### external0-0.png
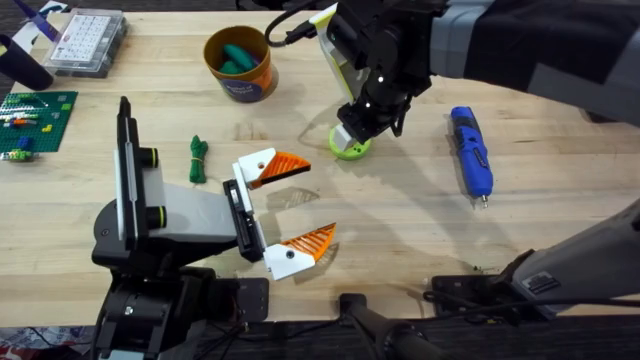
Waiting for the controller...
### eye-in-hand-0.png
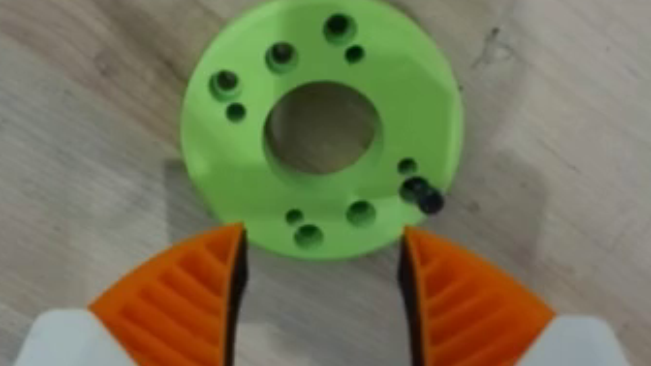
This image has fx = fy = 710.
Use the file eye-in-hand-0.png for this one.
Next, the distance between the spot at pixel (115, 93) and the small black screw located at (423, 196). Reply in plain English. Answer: Somewhere around 10.8 centimetres.
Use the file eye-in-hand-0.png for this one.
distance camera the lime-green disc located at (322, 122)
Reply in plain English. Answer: Estimated at 24.3 centimetres.
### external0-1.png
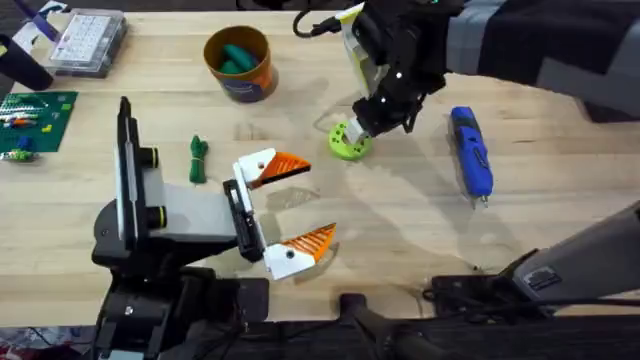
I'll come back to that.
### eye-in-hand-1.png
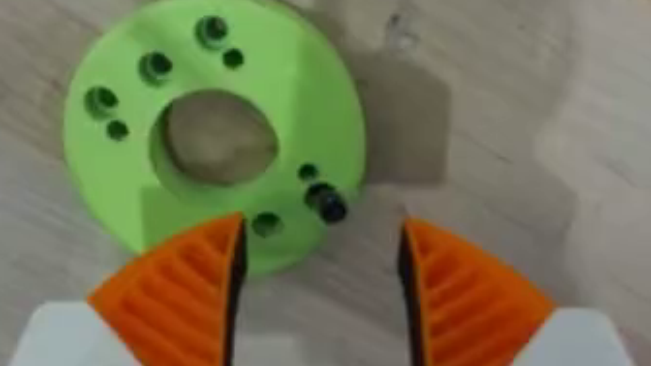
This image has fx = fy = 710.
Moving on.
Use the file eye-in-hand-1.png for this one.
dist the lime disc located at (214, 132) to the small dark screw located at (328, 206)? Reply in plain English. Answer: The distance is about 4.5 centimetres.
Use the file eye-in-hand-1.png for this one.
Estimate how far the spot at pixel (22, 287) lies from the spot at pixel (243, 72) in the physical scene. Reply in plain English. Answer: Roughly 12.0 centimetres.
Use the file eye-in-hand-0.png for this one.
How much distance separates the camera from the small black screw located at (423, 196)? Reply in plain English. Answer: I'd estimate 23.0 centimetres.
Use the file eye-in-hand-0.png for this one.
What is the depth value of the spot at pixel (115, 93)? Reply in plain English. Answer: I'd say 23.8 centimetres.
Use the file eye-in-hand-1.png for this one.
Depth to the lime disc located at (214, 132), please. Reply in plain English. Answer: 22.7 centimetres.
